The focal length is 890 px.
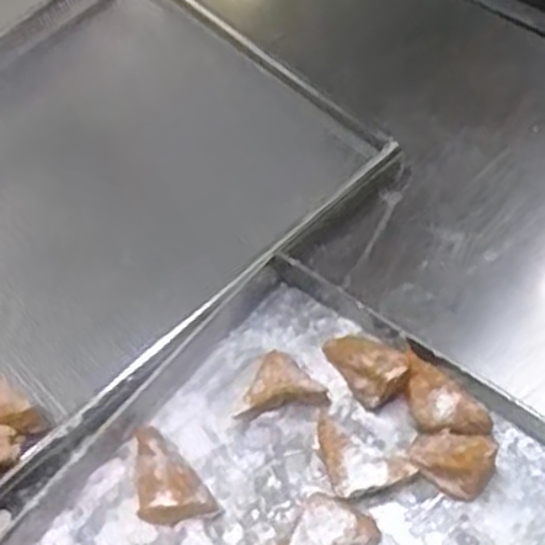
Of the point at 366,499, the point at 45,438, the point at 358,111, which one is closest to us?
the point at 366,499

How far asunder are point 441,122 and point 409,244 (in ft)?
0.48

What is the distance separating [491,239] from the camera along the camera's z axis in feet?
2.51

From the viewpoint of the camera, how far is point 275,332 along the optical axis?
29.11 inches

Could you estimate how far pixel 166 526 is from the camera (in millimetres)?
660

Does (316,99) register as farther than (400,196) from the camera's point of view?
Yes

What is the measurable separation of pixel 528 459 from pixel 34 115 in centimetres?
58.0

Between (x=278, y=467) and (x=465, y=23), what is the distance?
487 millimetres

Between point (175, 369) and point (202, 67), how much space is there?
13.59 inches

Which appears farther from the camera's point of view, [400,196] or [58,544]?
[400,196]

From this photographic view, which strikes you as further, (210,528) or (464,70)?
(464,70)

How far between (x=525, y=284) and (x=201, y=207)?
12.37 inches

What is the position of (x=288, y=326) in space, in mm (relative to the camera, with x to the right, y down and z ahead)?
(14, 45, 741)

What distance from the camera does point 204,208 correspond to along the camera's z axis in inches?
33.89

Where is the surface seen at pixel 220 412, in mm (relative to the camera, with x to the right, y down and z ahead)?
(-41, 111, 708)

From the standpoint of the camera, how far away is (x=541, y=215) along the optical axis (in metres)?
0.77

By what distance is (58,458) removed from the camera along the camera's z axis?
707mm

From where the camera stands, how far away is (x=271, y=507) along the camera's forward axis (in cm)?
65.8

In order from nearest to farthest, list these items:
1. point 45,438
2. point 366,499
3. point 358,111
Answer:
point 366,499
point 45,438
point 358,111

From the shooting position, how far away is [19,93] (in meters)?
0.98

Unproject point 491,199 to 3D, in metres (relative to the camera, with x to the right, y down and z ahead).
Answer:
(0.196, -0.065, 0.789)

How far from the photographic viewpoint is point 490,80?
868 mm

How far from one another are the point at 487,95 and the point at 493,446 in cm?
38.0
